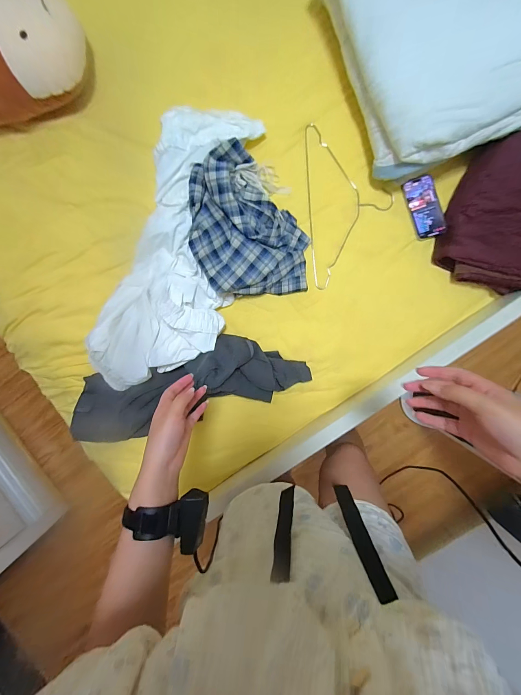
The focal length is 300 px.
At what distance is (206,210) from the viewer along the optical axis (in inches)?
26.75

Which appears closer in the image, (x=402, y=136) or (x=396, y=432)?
(x=402, y=136)

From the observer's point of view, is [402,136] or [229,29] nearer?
[402,136]

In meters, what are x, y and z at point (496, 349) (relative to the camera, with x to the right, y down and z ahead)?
(1.059, 0.008, 1.355)

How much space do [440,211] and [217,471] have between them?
0.85m

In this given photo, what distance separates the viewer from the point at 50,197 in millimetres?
787

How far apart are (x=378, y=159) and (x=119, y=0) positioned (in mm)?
770

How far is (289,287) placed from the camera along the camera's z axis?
0.74m

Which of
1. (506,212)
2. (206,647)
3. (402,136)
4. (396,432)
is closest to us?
(206,647)

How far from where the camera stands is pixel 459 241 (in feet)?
2.32

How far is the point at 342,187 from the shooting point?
29.13 inches

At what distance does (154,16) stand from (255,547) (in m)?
1.24

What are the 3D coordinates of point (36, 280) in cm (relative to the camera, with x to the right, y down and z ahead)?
(-60.8, -18.3, 82.0)

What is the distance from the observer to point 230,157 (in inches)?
26.89

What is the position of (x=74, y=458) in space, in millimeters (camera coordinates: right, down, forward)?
(-985, 586, 1600)

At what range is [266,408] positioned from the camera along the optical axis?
0.78m

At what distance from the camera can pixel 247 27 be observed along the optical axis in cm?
75.8

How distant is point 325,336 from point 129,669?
0.66 metres

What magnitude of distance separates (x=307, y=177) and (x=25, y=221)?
0.74 metres

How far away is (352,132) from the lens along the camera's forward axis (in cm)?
72.3

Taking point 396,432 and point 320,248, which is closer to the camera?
point 320,248

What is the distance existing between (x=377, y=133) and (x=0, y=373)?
187.6cm

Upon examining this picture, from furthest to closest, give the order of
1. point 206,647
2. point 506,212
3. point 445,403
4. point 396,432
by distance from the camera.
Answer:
point 396,432 > point 506,212 > point 445,403 > point 206,647
